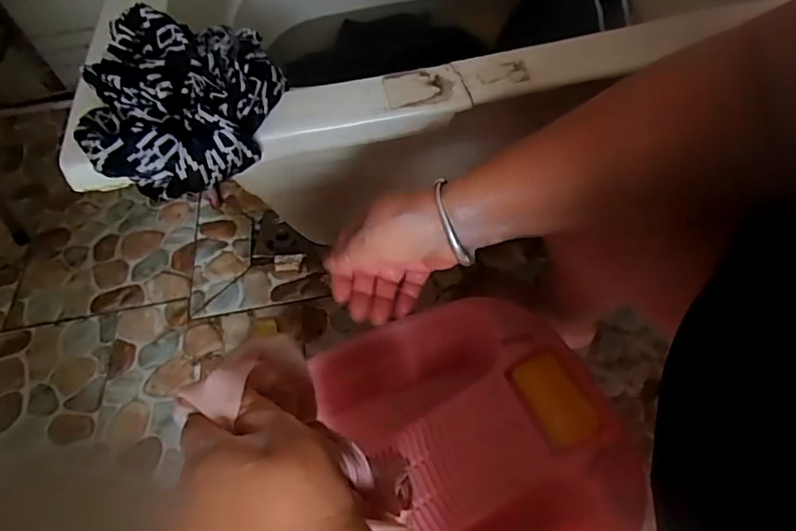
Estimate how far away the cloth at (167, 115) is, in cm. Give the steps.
Opposite edges: (82, 77), (285, 79)
Physical size ≈ 18.7 cm
Size in the image = √((285 − 82)² + (79 − 77)²) = 203 px
Focal length ≈ 520 px
Distance = focal length × physical size ÷ size in the image = 520 × 18.7 ÷ 203 = 47.9 cm
